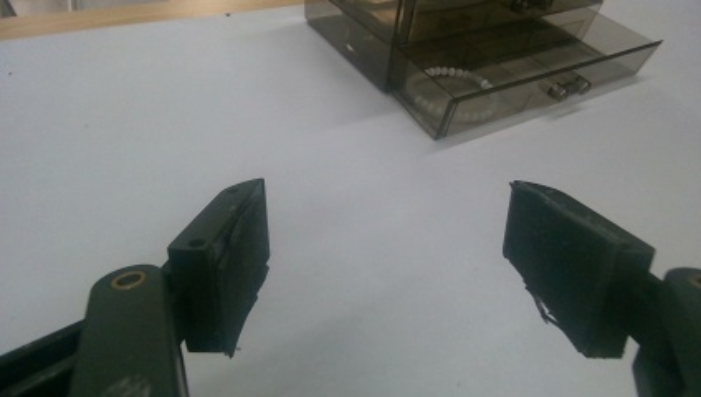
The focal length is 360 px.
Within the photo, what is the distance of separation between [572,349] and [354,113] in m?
0.177

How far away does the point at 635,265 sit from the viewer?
66 millimetres

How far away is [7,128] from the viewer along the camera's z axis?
8.18 inches

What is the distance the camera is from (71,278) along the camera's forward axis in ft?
0.495

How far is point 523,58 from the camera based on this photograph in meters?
0.312

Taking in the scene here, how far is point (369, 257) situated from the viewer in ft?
0.556

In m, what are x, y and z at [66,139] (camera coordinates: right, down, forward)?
(-0.164, -0.034, 0.205)

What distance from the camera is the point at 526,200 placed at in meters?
0.091

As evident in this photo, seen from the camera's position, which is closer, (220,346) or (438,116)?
(220,346)

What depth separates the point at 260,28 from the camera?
1.032ft

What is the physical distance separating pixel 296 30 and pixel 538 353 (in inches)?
11.86

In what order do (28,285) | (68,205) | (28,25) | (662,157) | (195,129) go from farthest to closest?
(28,25), (662,157), (195,129), (68,205), (28,285)

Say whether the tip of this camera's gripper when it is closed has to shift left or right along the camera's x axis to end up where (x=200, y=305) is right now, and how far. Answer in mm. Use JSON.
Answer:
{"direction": "left", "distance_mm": 39}

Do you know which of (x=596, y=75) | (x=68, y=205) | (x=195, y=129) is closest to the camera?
(x=68, y=205)

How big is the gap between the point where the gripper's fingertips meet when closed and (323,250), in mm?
66

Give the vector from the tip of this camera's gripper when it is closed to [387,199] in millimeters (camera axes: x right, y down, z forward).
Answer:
(10, -2, 82)

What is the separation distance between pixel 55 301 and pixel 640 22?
0.571 meters

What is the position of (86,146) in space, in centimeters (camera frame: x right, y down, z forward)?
(-15.1, -3.0, 20.3)

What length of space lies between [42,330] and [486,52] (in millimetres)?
322

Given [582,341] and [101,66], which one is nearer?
[582,341]

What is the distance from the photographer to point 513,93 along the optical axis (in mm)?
230

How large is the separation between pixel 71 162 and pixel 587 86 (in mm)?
337

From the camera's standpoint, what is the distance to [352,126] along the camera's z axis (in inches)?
9.18

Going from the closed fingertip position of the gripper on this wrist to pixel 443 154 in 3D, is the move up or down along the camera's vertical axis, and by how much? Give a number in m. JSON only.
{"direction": "up", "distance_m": 0.029}

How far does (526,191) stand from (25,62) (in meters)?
0.333

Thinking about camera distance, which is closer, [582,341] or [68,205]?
[582,341]

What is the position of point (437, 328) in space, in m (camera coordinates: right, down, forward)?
(0.036, 0.054, 0.149)
